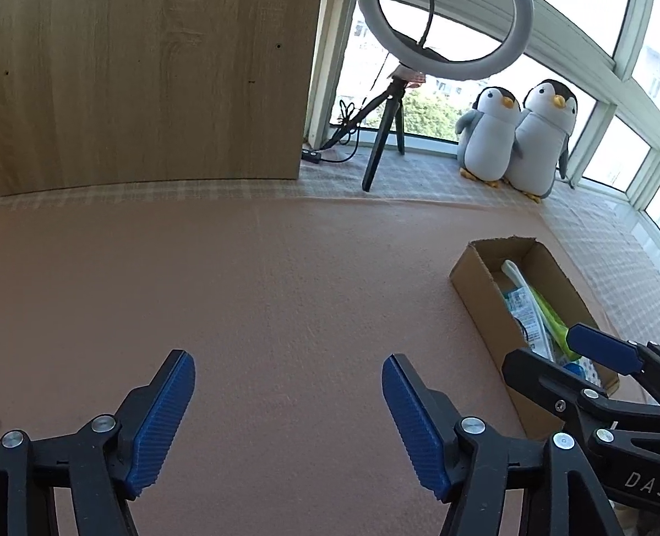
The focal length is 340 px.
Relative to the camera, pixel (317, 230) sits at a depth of 450 millimetres.
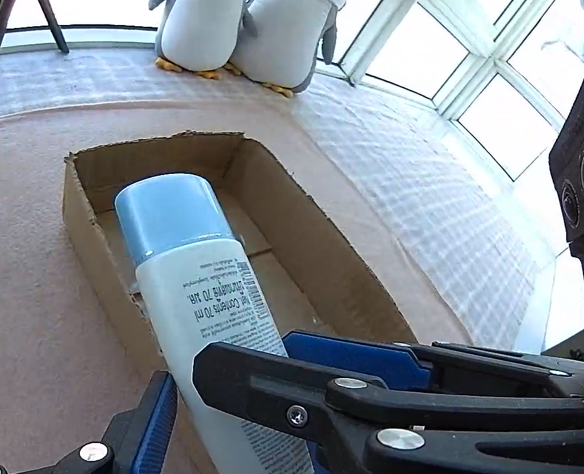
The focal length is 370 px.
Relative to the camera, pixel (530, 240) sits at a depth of 1017 millimetres.
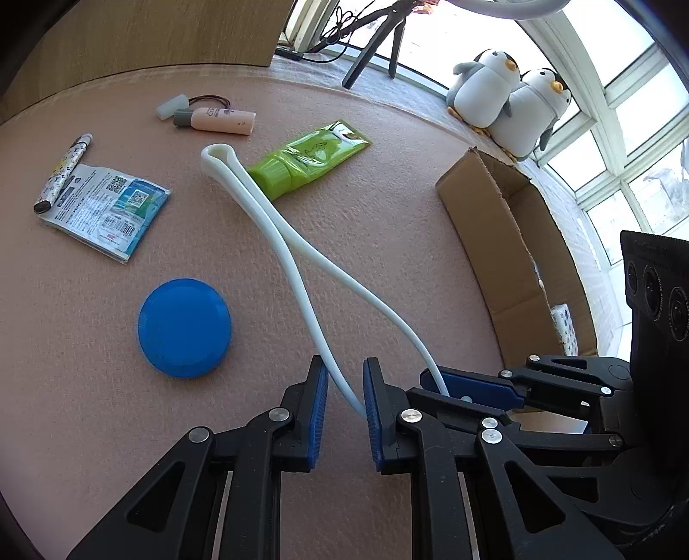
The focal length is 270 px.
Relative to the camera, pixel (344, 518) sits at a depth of 113 millimetres.
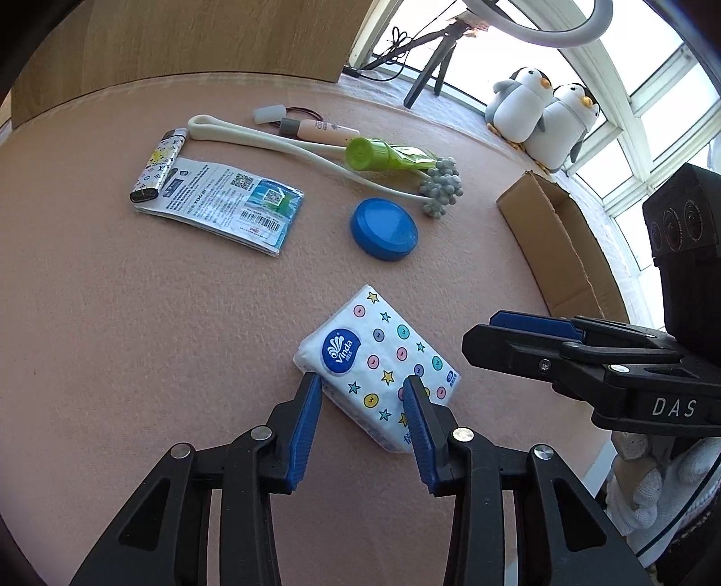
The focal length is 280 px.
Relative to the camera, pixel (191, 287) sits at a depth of 131 millimetres.
